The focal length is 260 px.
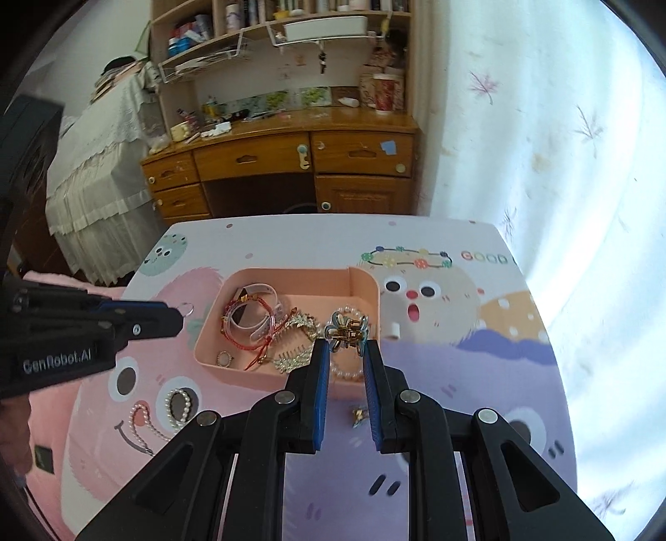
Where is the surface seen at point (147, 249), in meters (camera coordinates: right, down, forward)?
(-1.046, -0.198, 1.056)

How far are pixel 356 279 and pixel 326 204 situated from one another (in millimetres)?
698

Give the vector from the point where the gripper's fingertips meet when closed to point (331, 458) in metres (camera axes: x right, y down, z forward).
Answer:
(-0.013, 0.115, 0.059)

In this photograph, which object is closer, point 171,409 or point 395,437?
point 395,437

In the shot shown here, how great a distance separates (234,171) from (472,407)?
0.994 meters

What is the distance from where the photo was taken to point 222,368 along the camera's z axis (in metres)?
0.201

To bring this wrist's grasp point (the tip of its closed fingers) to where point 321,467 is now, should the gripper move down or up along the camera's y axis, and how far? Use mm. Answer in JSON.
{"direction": "down", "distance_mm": 122}

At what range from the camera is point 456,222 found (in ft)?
1.365

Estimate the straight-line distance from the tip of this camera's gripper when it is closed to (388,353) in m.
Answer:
0.140

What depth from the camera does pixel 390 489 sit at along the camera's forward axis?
0.165 m

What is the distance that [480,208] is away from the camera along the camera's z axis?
457 mm

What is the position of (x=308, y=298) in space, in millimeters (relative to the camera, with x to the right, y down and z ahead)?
(-43, 15, 307)

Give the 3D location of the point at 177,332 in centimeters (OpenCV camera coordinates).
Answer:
(-10.5, 2.9, 13.5)

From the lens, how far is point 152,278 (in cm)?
35.1

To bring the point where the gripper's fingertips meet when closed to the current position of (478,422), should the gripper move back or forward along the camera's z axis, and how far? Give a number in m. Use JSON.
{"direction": "back", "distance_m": 0.065}

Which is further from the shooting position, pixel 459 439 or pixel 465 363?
pixel 465 363

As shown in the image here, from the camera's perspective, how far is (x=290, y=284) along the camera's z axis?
297 millimetres

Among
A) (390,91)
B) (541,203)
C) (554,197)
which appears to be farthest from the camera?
(390,91)

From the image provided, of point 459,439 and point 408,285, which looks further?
point 408,285

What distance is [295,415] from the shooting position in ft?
0.246

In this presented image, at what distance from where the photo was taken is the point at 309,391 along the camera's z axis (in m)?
0.084

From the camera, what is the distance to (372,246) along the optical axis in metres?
0.374

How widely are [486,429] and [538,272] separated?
33.1cm

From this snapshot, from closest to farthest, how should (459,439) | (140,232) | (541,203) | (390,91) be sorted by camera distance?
(459,439), (541,203), (390,91), (140,232)

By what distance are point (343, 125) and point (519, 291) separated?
2.251 ft

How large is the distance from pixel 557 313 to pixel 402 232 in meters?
0.263

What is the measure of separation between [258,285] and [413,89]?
933 mm
